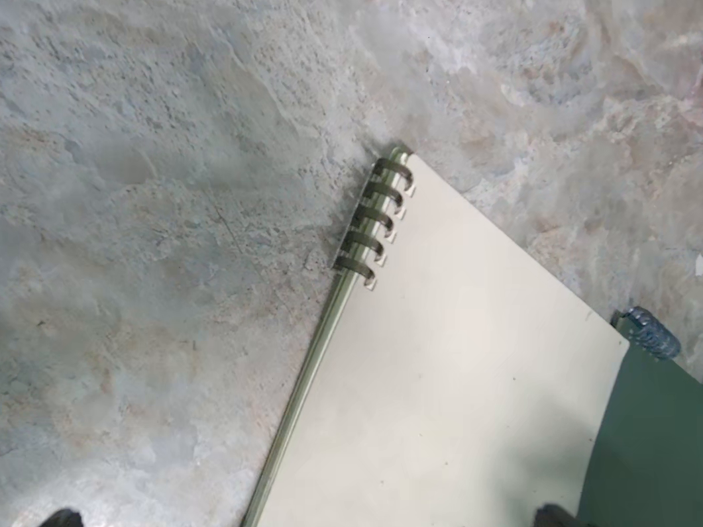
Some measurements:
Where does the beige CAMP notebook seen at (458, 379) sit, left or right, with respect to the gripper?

Right.

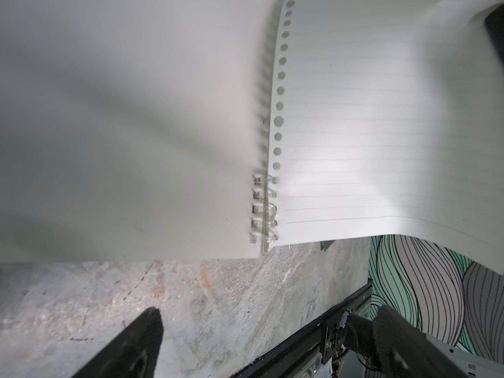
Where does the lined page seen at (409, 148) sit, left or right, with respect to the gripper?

Right.

